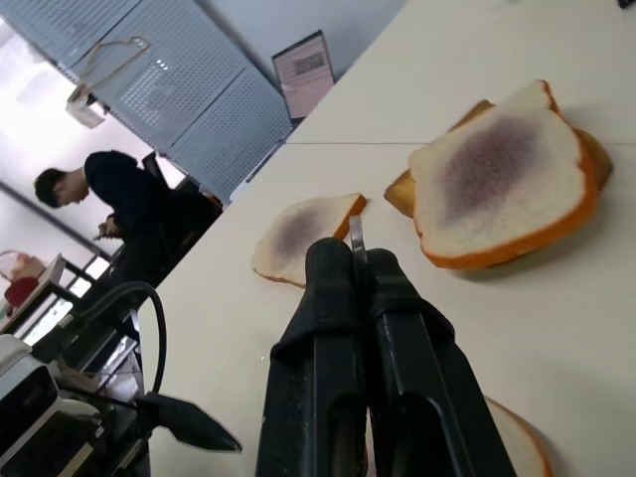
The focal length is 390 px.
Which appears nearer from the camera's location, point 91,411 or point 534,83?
point 91,411

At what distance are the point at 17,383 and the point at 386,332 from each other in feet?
0.666

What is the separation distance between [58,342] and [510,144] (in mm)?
290

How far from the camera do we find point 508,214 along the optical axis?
212mm

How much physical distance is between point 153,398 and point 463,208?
212 millimetres

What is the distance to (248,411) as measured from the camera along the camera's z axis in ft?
0.960

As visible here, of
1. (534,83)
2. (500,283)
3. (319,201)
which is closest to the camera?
(500,283)

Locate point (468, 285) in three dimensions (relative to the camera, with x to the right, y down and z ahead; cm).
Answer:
(9.4, 2.9, 23.7)

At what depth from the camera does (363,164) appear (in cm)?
44.0

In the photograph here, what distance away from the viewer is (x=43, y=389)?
195 mm

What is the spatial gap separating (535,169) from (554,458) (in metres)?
0.145

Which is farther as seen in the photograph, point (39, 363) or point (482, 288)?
point (482, 288)

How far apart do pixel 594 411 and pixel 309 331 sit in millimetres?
156

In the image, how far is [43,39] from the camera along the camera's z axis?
119.6 cm

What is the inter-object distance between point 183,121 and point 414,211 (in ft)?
4.402

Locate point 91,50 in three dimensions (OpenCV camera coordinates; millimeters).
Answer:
(-717, -609, 1253)

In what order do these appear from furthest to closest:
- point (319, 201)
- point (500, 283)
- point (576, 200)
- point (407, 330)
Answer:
1. point (319, 201)
2. point (500, 283)
3. point (576, 200)
4. point (407, 330)

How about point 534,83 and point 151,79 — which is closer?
point 534,83

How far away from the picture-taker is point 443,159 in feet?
0.931

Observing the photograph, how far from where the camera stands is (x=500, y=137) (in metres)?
0.256

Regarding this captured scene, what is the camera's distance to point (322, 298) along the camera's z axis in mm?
72

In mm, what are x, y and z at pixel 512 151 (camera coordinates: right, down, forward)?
(123, -53, 240)

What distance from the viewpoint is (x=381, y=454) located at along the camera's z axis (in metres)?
0.062
